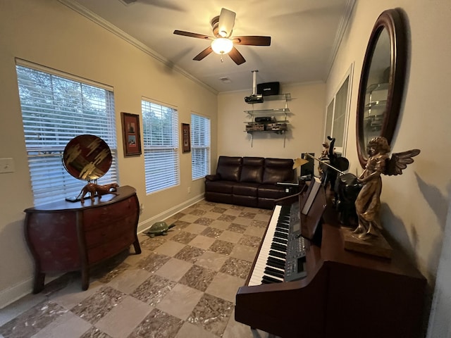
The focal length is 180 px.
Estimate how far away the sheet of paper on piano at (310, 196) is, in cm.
119.5
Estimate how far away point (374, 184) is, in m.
0.63
